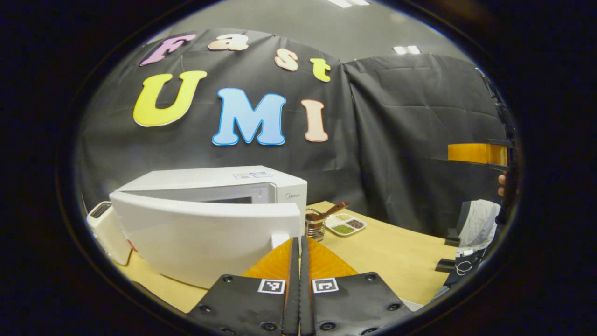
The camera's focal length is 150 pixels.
Pixel <205, 110> from the white microwave @ <261, 186>, distance in cm? ~49.4cm
Give me the depth of pixel <267, 106>. [cm] ~68.3cm
What's the distance from my viewpoint to the white microwave @ <261, 186> in cm? ~30.7cm
how far away is pixel <249, 194> from the camera in this shot
[cm] ~29.6cm
Depth estimate for the metal utensil holder @ <316, 224>, please. [cm] ~44.9cm
how far away is the wooden table @ <396, 252> from the camera in this shot
[cm] ~35.2cm
